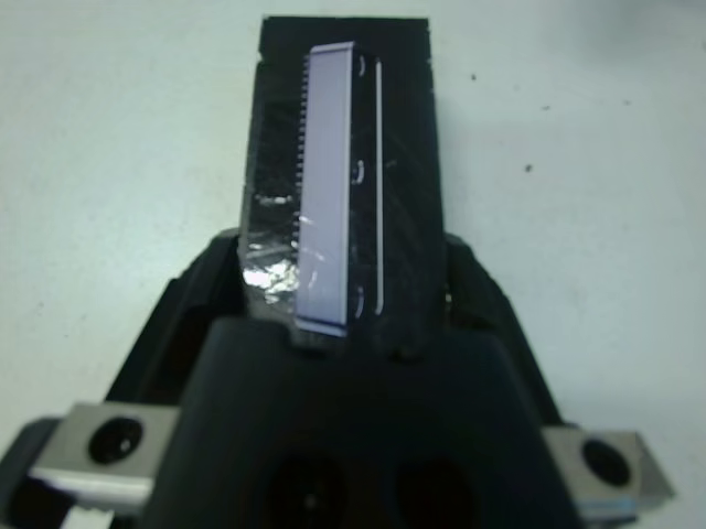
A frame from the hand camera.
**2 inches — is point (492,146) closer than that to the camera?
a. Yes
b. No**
b.

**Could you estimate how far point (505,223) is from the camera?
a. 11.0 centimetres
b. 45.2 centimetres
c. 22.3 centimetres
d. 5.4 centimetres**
a.

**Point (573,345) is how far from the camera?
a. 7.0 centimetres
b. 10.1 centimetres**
b.

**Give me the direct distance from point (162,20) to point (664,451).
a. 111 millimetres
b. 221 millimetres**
b.

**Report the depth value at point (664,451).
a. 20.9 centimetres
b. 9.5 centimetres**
b.

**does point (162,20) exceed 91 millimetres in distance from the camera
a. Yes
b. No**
a.

